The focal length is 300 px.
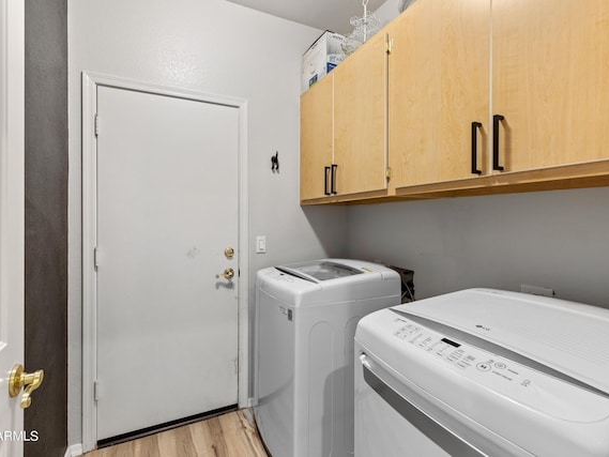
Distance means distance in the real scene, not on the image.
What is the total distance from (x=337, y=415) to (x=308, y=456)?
0.21 m

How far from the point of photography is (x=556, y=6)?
79cm

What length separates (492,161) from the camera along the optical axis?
0.93m

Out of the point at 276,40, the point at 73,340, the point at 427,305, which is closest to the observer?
the point at 427,305

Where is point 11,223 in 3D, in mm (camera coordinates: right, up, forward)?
(-642, 12, 662)

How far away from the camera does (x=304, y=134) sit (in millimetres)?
2136

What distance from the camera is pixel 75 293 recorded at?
1665mm

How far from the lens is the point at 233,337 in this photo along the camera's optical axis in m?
2.03

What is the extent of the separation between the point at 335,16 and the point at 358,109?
1.02m

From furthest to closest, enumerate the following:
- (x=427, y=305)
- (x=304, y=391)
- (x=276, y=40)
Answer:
(x=276, y=40), (x=304, y=391), (x=427, y=305)

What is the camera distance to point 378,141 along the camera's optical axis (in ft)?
4.63

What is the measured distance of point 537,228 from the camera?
1214mm

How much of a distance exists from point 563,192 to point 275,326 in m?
1.37

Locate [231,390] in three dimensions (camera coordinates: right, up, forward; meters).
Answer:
(-0.49, -1.08, 2.03)

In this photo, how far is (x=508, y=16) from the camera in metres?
0.89

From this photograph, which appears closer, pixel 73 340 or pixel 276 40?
pixel 73 340

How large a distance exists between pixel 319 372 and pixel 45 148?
156 cm

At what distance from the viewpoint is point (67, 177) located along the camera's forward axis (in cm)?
163

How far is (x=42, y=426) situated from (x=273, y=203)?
63.0 inches

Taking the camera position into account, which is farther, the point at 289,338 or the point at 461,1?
the point at 289,338

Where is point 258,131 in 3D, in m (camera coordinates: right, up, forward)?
(-0.32, 0.67, 2.09)

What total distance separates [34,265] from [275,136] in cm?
151

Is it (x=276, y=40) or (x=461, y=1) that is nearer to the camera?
(x=461, y=1)
